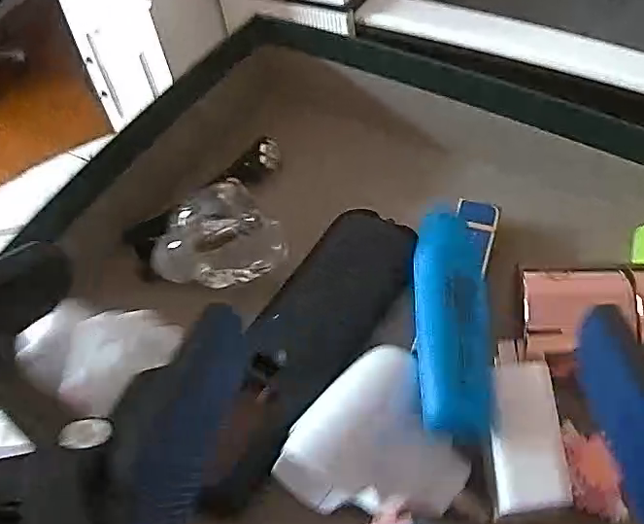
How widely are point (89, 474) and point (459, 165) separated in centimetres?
25.3

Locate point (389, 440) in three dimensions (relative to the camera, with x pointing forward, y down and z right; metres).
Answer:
(0.177, 0.055, 0.019)

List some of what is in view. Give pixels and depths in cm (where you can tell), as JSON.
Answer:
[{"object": "blue highlighter", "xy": [453, 323], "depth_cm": 19.9}, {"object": "pink-gold box", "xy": [579, 298]}, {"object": "clear glass bottle", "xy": [220, 240]}]

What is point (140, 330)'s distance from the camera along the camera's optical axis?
21.4 centimetres

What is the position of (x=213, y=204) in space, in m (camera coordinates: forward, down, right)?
(0.248, -0.023, -0.046)

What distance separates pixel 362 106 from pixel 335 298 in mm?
116

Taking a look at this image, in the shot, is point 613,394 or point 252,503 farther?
point 252,503

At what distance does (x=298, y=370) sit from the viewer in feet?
0.753

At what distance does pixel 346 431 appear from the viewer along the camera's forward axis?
17.6 cm

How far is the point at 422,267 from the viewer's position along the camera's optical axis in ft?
0.717

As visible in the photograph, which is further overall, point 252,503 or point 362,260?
point 362,260

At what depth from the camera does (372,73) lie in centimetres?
29.1

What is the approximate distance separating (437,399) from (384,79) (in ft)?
0.565

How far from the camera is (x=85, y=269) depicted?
275 millimetres

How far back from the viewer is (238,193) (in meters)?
0.254

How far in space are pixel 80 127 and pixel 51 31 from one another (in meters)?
0.626

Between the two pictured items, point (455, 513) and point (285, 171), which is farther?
point (285, 171)

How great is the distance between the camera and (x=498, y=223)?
27.2 centimetres
